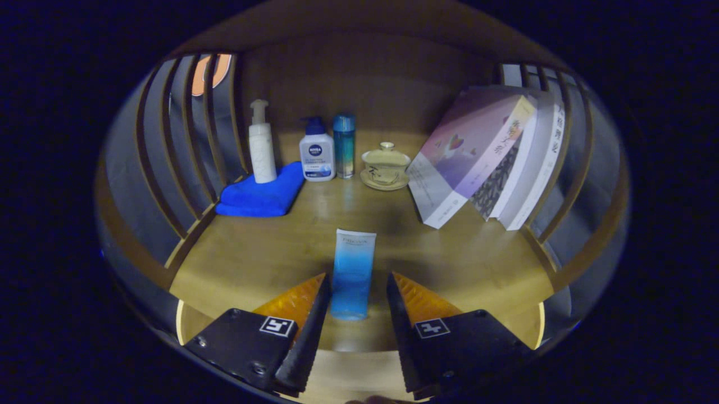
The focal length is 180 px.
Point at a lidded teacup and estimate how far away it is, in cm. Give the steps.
Position in the image: (385, 164)
Edge pixels: (364, 164), (406, 168)
Apparent span = √((406 - 364)² + (168 - 164)²) = 42 px
Real span ≈ 6.9 cm
Distance from the camera = focal length · real span / apparent span = 180 · 6.9 / 42 = 29.6 cm
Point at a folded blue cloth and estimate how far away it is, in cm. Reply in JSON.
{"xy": [262, 196], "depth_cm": 24.6}
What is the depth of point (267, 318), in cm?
6.1
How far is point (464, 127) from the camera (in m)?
0.204
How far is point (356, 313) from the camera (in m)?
0.115
